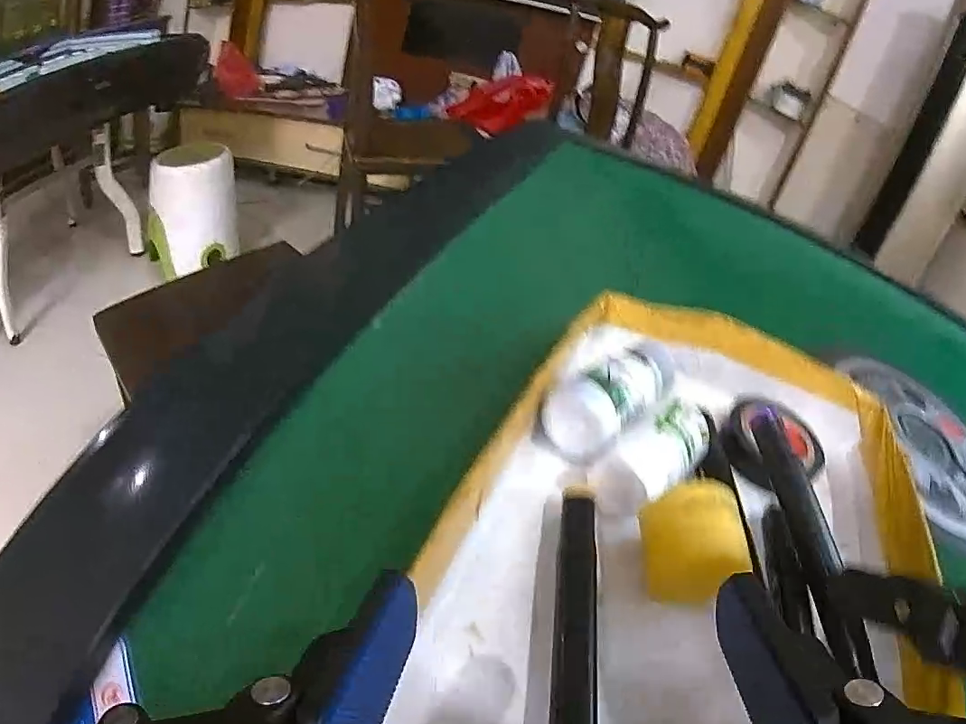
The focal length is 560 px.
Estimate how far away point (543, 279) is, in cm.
37.1
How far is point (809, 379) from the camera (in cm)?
30.9
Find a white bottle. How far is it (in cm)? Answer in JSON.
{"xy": [582, 415], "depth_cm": 23.1}
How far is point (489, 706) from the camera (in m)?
0.16
